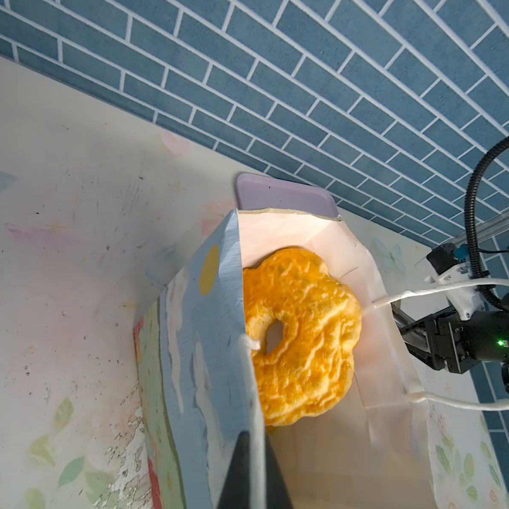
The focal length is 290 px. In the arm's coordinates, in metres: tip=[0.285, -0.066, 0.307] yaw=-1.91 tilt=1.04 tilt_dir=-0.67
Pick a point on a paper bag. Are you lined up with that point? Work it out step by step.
Paper bag: at (198, 391)
Going straight down, the gripper lands at: (118, 443)
Offset right in the picture ≈ 0.007 m
Offset up in the picture ≈ 0.025 m
Picture right, in the arm's axes = (cos(yaw), sin(yaw)) = (cos(-1.91), sin(-1.91)) = (-0.333, -0.943)
Picture up, in the arm's axes = (-sin(yaw), cos(yaw)) = (0.943, -0.333)
Move = offset right × picture right + offset up × picture up = 0.007 × (-0.333, -0.943) + 0.025 × (0.943, -0.333) = (0.021, -0.015) m
Target = tip + move = (0.285, -0.066) + (0.021, -0.015) = (0.306, -0.081) m
Distance to move = √(0.021² + (-0.015)²) = 0.026 m
Lined up (within 0.02 m)? 0.026 ≥ 0.02, so no
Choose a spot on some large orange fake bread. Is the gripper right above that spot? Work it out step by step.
Large orange fake bread: at (294, 294)
Going straight down, the gripper lands at: (118, 443)
Offset right in the picture ≈ 0.070 m
Offset up in the picture ≈ 0.089 m
Picture right, in the arm's axes = (cos(yaw), sin(yaw)) = (cos(-1.91), sin(-1.91)) = (-0.333, -0.943)
Picture up, in the arm's axes = (-sin(yaw), cos(yaw)) = (0.943, -0.333)
Move = offset right × picture right + offset up × picture up = 0.070 × (-0.333, -0.943) + 0.089 × (0.943, -0.333) = (0.061, -0.096) m
Target = tip + move = (0.285, -0.066) + (0.061, -0.096) = (0.346, -0.162) m
Distance to move = √(0.061² + (-0.096)²) = 0.114 m
Lined up (within 0.02 m)? 0.114 ≥ 0.02, so no
